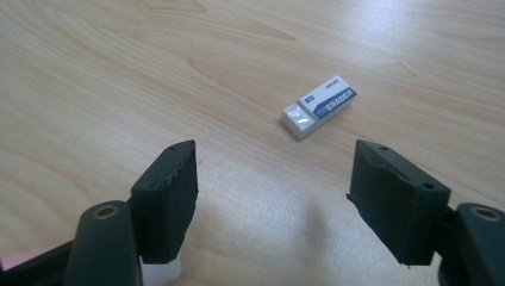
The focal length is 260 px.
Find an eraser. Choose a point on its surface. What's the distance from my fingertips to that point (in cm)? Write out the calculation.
Where the fingertips would meet: at (272, 157), depth ≈ 11.2 cm
Eraser: at (326, 100), depth ≈ 14.7 cm
Forward = object depth - fingertip depth = 14.7 - 11.2 = 3.5 cm
Right of the fingertips ≈ 3.4 cm
Down from the fingertips ≈ -3.0 cm
Total distance = √(forward² + right² + down²) = √(3.5² + 3.4² + (-3.0)²) = 5.7 cm
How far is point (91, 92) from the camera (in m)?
0.159
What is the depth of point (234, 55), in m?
0.176
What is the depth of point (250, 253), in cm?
12.0
